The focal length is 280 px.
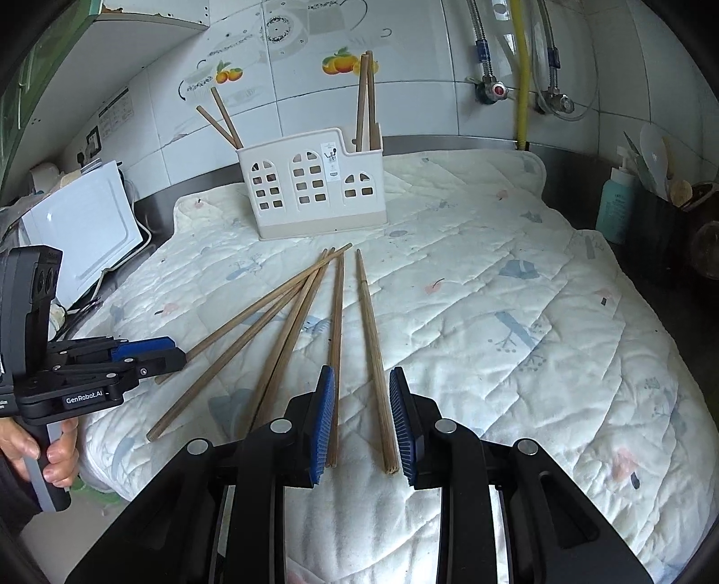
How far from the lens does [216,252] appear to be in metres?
0.380

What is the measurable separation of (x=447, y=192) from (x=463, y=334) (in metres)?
0.345

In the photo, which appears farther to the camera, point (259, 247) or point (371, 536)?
point (259, 247)

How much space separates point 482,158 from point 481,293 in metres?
0.322

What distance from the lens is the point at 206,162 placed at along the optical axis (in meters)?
0.492

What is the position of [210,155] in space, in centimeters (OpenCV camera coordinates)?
(-32.5, -33.1, 48.1)

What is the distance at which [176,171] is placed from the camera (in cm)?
50.5

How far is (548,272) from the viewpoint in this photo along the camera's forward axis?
0.762ft

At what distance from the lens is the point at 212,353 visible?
0.209 m

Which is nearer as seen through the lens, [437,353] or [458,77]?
[437,353]

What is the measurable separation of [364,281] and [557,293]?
18.7 centimetres

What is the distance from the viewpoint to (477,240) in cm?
30.6

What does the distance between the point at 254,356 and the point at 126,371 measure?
0.332 ft

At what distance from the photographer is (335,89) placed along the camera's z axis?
38.6 centimetres

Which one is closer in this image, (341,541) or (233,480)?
(233,480)

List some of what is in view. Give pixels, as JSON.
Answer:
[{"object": "white appliance", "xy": [81, 225]}, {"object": "teal bottle", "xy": [618, 202]}]

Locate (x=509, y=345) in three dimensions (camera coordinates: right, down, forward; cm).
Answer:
(10.7, 2.8, 17.5)

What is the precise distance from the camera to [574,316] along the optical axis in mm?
182
